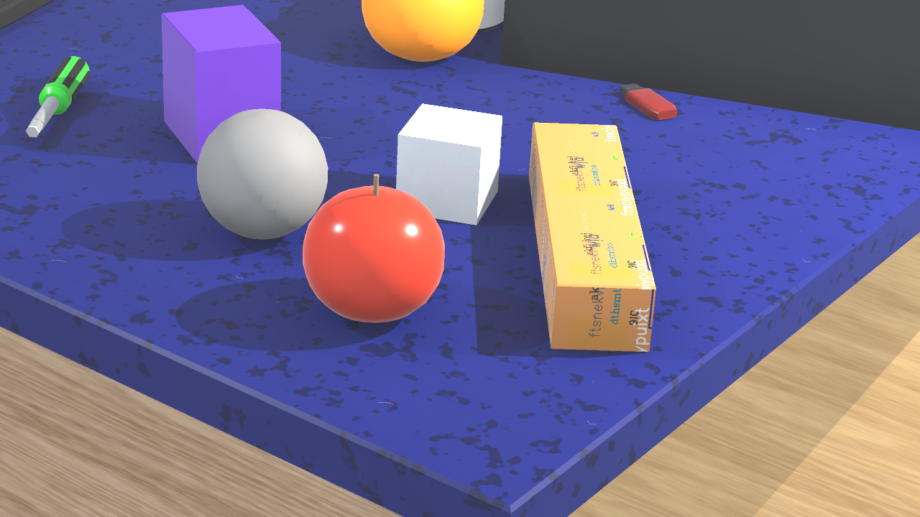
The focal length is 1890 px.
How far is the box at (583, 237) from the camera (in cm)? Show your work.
Actual span ≈ 5.4 cm
Edges: (538, 244), (641, 230)
Span in pixels = √((641 − 538)² + (244 − 230)²) = 104 px
Distance from the camera = focal length × actual span ÷ span in pixels = 1890 × 5.4 ÷ 104 = 98.1 cm
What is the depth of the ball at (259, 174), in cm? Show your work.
Actual span ≈ 6.5 cm
Edges: (197, 174), (327, 174)
Span in pixels = 327 − 197 = 130 px
Distance from the camera = focal length × actual span ÷ span in pixels = 1890 × 6.5 ÷ 130 = 94.5 cm
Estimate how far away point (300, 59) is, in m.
1.204
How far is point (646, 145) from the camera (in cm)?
110.9
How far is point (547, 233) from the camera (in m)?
0.928
